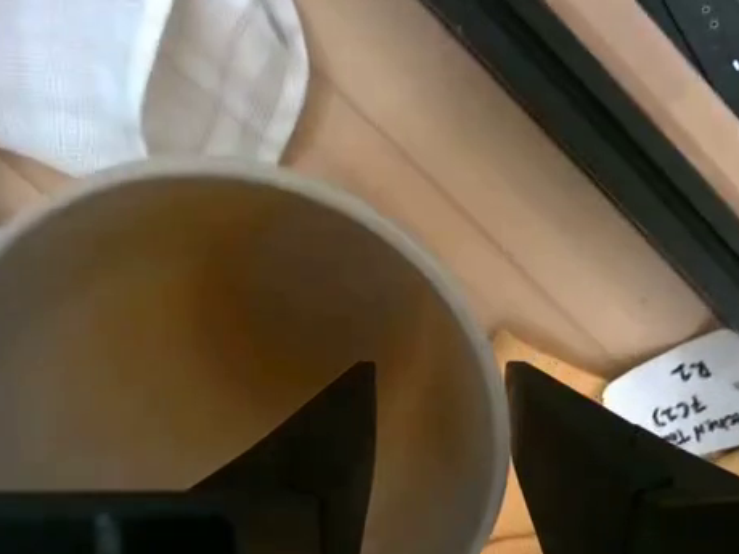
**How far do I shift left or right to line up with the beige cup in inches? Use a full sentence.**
I need to move sideways to line up with the beige cup, and the move is 2.5 inches to the left.

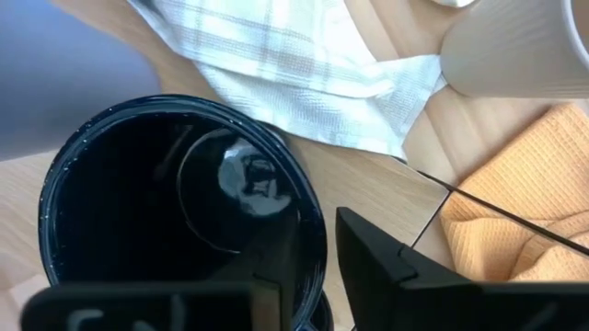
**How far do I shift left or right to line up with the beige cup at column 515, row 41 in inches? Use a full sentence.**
I need to move sideways to line up with the beige cup at column 515, row 41, and the move is 3.4 inches to the right.

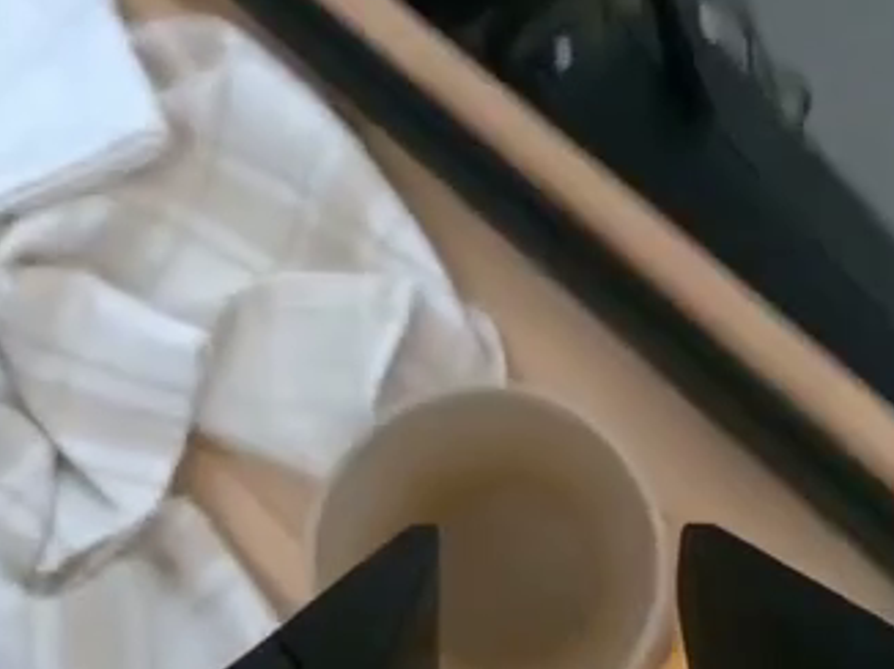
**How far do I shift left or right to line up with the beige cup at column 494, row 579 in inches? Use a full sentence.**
I need to move sideways to line up with the beige cup at column 494, row 579, and the move is 0.4 inches to the left.

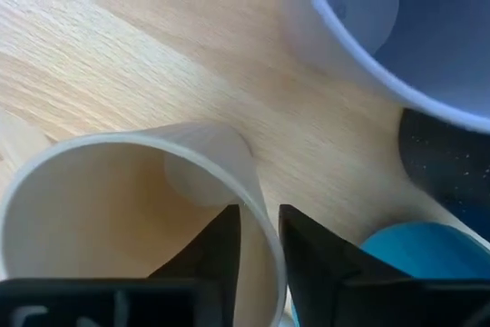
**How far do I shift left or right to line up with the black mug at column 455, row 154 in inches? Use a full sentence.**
I need to move sideways to line up with the black mug at column 455, row 154, and the move is 3.0 inches to the right.

